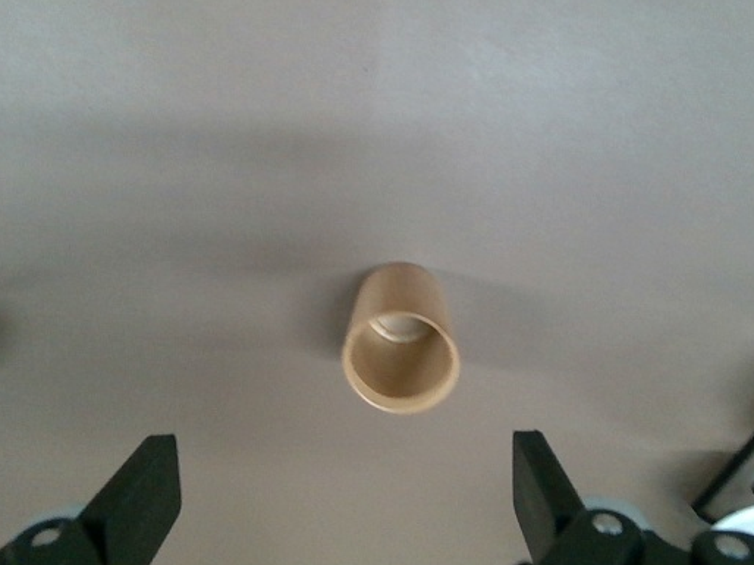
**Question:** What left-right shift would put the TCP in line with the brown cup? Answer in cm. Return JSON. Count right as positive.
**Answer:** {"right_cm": 2.7}

